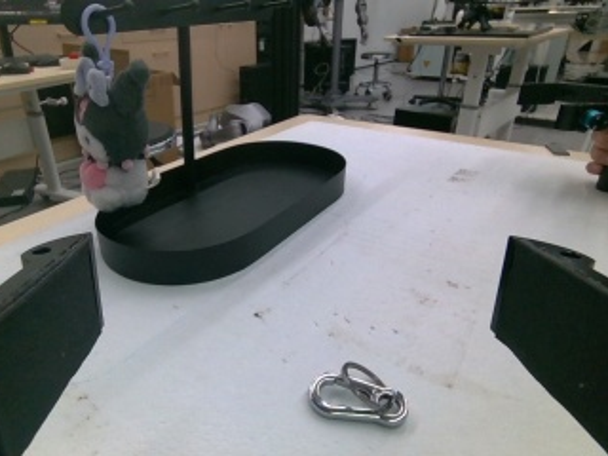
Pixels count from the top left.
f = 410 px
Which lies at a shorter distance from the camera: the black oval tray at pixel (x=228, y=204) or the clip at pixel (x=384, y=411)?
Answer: The nearer one is the clip.
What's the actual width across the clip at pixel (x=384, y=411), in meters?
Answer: 0.046 m or so.
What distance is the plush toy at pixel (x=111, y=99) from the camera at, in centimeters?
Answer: Roughly 30.1 cm from the viewpoint.
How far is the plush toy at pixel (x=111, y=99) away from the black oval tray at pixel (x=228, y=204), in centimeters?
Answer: My estimate is 16.8 cm.
